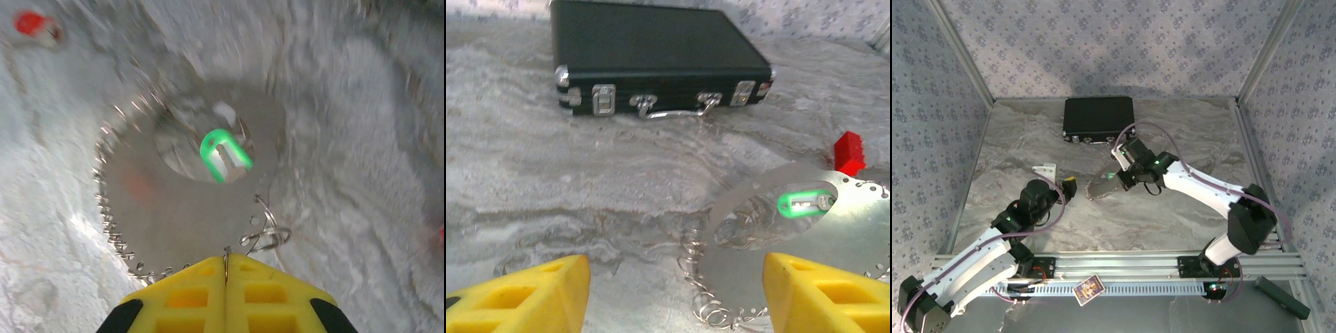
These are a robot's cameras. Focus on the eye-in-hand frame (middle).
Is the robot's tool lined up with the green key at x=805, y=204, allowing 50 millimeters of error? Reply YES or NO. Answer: NO.
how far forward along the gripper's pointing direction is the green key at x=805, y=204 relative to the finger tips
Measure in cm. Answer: Still 13.1 centimeters.
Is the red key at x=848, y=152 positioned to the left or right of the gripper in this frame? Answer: Going by the photo, right.
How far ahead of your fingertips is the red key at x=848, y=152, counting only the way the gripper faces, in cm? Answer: 27.2 centimeters or so.
